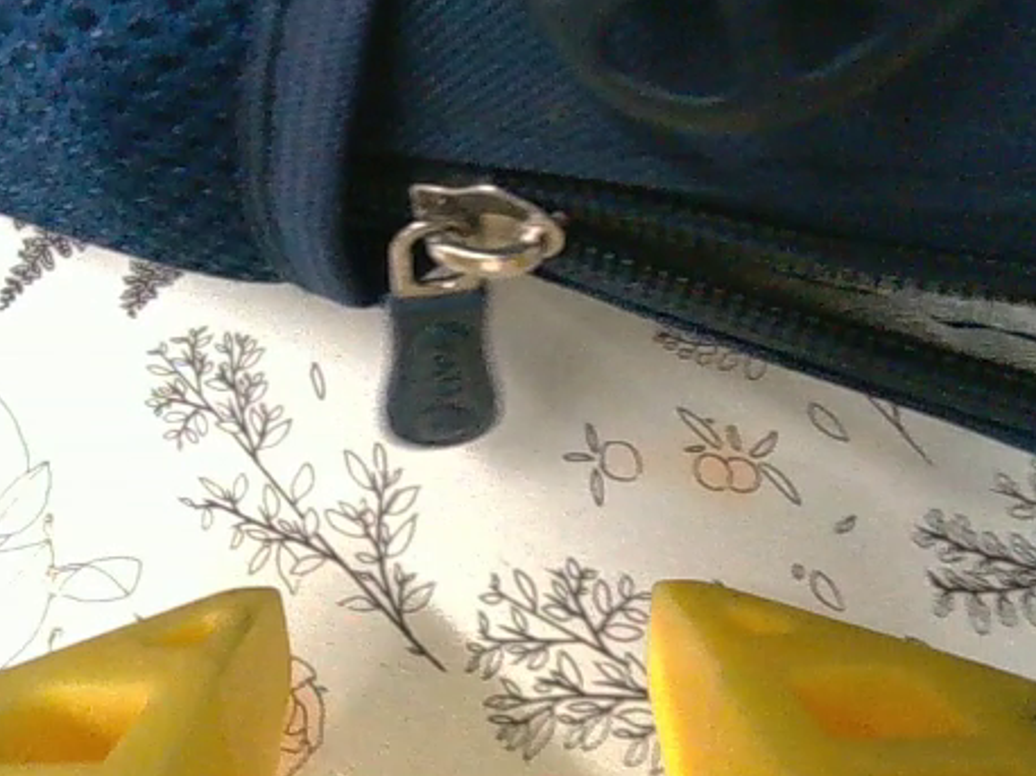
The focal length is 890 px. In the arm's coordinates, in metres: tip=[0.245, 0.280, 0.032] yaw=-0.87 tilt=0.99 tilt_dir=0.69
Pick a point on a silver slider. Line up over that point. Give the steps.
Silver slider: at (478, 238)
Spot straight below the gripper: (466, 654)
Offset right in the image ≈ 0.000 m
Offset up in the image ≈ 0.028 m
Image right, in the arm's axes = (cos(yaw), sin(yaw)) = (cos(-0.87), sin(-0.87)) = (0.645, -0.764)
Image up, in the arm's axes = (-sin(yaw), cos(yaw)) = (0.764, 0.645)
Move = offset right × image right + offset up × image up = 0.000 × (0.645, -0.764) + 0.028 × (0.764, 0.645) = (0.021, 0.018) m
New position = tip + move = (0.245, 0.280) + (0.021, 0.018) = (0.266, 0.298) m
Distance to move = √(0.021² + 0.018²) = 0.028 m
Lined up to begin with (within 0.02 m)? 0.028 ≥ 0.02, so no
